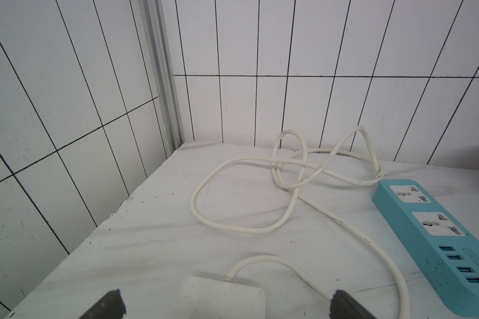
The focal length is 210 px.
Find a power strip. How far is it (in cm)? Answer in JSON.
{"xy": [466, 274], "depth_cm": 18.1}
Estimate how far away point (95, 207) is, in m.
0.35
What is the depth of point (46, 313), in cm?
20.3
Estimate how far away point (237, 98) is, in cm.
43.1
